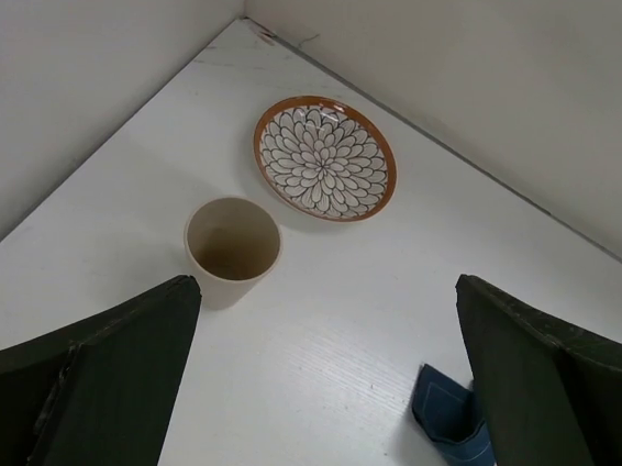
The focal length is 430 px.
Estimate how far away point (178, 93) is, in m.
0.584
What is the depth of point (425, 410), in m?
0.515
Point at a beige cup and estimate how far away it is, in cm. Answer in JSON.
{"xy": [232, 251], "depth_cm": 47.2}
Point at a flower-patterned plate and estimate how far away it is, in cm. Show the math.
Pixel: (324, 159)
Edge pixels: (271, 106), (378, 212)
Size in the image = sqrt((378 - 271)^2 + (212 - 106)^2) = 151 px
Actual size ≈ 20.9 cm
Distance from the camera = focal length * actual size / size in the image = 430 * 20.9 / 151 = 59.5 cm
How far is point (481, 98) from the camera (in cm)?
65.6
